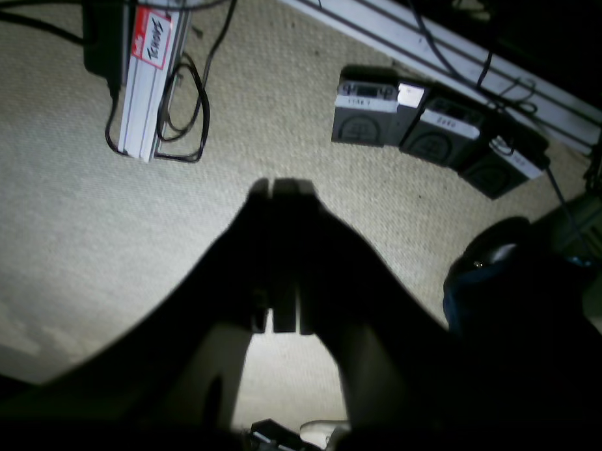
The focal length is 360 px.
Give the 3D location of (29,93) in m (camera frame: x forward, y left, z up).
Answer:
(0.672, 0.527, 0.256)

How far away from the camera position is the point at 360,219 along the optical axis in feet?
2.546

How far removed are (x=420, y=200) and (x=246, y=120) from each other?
37.9 cm

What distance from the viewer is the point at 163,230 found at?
843 mm

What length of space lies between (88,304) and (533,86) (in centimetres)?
118.9

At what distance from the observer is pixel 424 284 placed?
2.869 feet

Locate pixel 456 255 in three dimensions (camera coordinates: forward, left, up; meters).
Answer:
(0.810, -0.348, -0.068)

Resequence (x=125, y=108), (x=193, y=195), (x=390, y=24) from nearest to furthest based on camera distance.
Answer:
(x=390, y=24) → (x=125, y=108) → (x=193, y=195)

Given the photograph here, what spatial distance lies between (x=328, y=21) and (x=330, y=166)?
27.0 cm

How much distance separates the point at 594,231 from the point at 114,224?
3.190ft

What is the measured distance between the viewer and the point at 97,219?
2.776 feet

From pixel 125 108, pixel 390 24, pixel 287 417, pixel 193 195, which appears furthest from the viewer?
pixel 287 417

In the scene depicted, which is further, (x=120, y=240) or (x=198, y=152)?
(x=120, y=240)

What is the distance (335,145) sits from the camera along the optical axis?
0.678 m

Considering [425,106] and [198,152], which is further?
[198,152]

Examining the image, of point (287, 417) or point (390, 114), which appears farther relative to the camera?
point (287, 417)

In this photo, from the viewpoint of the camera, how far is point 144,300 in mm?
1009

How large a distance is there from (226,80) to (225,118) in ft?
0.225

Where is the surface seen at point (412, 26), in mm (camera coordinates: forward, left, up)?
(476, -148, 263)

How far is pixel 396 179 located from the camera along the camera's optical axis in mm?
711

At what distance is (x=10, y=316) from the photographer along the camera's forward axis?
1.134 m

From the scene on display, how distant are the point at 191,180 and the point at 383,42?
0.459 metres

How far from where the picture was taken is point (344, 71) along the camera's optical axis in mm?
598
